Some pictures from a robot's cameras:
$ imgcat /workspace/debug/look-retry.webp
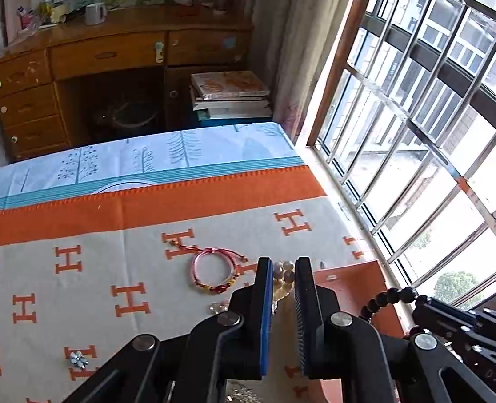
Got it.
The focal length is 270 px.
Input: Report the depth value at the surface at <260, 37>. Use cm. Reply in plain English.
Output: It's 96.7 centimeters away.
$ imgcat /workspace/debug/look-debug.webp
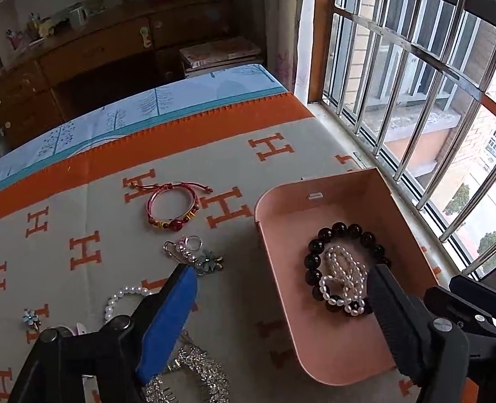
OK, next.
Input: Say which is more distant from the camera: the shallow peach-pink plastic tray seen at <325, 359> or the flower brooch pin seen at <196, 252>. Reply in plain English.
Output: The flower brooch pin.
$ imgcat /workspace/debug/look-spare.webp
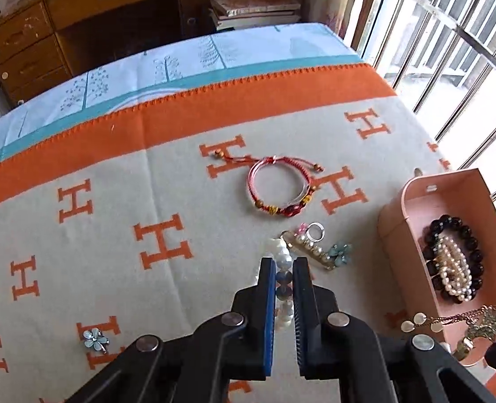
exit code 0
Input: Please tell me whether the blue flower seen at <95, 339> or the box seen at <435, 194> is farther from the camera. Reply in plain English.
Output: The box is more distant.
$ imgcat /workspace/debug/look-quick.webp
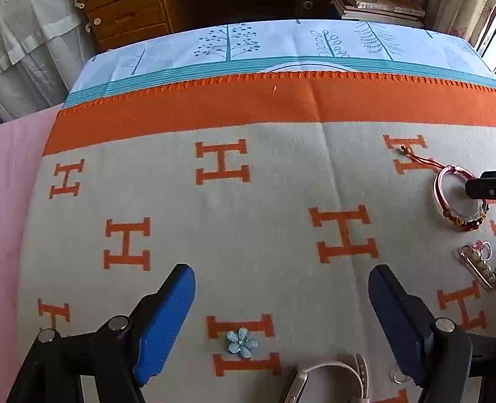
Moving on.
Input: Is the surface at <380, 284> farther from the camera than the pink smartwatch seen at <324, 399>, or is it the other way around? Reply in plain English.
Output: The pink smartwatch seen at <324, 399> is further.
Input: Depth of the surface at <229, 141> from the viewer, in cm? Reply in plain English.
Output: About 24.1 centimeters.
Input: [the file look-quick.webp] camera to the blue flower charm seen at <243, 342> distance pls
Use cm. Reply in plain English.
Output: 15.9 centimeters.
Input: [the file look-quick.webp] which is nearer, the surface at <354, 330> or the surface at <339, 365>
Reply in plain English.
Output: Looks like the surface at <339, 365>.
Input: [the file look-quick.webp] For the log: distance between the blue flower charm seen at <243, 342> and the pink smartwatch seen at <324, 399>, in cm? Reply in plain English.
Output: Somewhere around 7.1 centimeters.
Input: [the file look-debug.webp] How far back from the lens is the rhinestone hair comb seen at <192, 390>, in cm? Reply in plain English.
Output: Maybe 18.4 centimeters.
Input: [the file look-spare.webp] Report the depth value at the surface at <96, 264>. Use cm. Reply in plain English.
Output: I'd estimate 22.3 centimeters.
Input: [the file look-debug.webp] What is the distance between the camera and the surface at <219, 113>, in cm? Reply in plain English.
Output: The camera is 40.5 centimeters from the surface at <219, 113>.
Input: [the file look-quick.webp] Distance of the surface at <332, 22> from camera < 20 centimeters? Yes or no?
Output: no
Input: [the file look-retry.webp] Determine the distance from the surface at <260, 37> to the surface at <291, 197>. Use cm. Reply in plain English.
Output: Somewhere around 83.2 centimeters.
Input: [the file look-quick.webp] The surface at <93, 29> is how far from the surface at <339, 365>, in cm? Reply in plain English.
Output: 127.3 centimeters or so.
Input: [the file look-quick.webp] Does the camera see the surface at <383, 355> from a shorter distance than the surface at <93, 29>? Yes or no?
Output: yes
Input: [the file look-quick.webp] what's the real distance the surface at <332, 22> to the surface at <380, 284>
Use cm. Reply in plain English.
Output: I get 38.5 centimeters.
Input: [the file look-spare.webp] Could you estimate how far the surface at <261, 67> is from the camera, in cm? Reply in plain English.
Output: Its depth is about 34.7 centimeters.
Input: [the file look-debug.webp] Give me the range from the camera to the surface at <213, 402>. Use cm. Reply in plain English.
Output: I'd estimate 17.7 centimeters.
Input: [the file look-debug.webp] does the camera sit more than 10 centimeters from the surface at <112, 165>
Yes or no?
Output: yes
